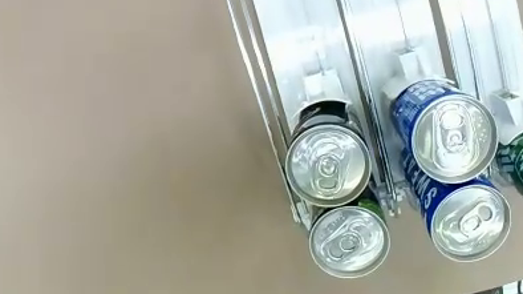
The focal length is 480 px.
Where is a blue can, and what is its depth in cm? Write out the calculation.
Position in the image: (444, 125)
Edge pixels: (415, 158), (475, 98)
Span in pixels = √((475 - 415)² + (158 - 98)²) = 85 px
True span ≈ 5.0 cm
Distance from the camera = focal length · true span / span in pixels = 480 · 5.0 / 85 = 28.2 cm
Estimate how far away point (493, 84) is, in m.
0.385
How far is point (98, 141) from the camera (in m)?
0.414
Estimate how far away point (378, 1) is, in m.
0.367
